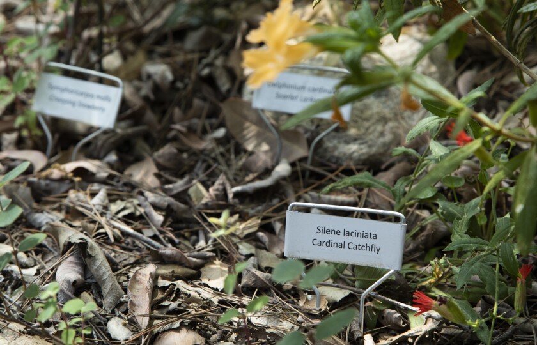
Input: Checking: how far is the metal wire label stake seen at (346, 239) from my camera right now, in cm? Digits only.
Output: 57.2
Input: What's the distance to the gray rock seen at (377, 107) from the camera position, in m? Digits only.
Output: 0.807
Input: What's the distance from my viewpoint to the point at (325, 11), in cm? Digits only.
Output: 89.9
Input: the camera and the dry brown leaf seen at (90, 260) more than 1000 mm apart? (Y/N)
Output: N
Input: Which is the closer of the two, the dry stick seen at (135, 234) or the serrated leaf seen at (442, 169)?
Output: serrated leaf
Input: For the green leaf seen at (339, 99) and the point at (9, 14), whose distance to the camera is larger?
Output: point at (9, 14)
